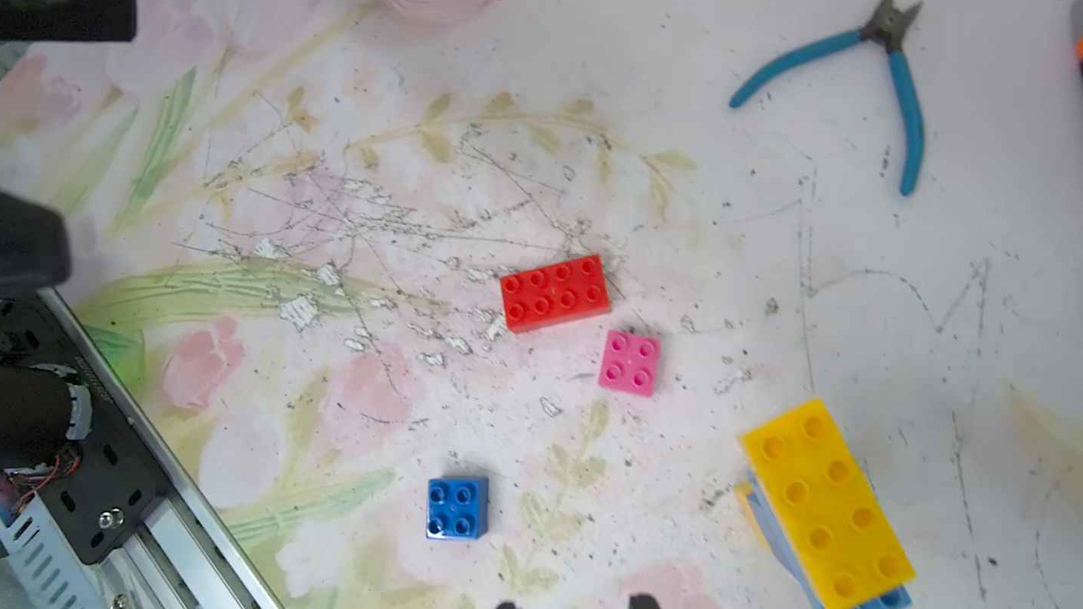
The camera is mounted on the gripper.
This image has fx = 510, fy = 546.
Question: Reading the objects left to right like words in a sentence, does the dark blue square brick at <456, 497> come after or before the oblong yellow studded plastic brick at <811, 478>?
Answer: before

Question: If you ran np.fliplr on the photo, which side would the oblong yellow studded plastic brick at <811, 478> appear on, left or right?
Answer: left

Question: If you moved straight from the lens to each object at the same pace, which trip, to the oblong yellow studded plastic brick at <811, 478> or the dark blue square brick at <456, 497>, would be quicker?
Answer: the oblong yellow studded plastic brick

